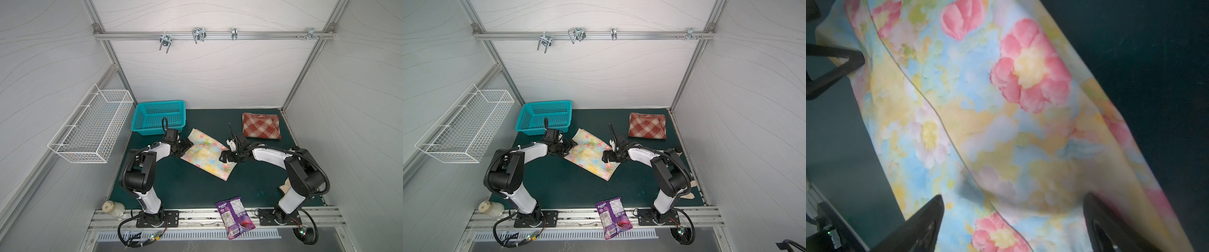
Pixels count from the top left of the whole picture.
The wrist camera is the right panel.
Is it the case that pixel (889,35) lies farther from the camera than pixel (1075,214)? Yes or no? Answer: yes
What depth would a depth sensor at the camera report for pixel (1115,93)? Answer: Estimated at 8.8 cm.
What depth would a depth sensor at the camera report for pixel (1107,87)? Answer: About 8.9 cm.
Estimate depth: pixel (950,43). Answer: That's 9.8 cm.
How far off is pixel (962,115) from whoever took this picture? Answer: 10.4 cm from the camera.
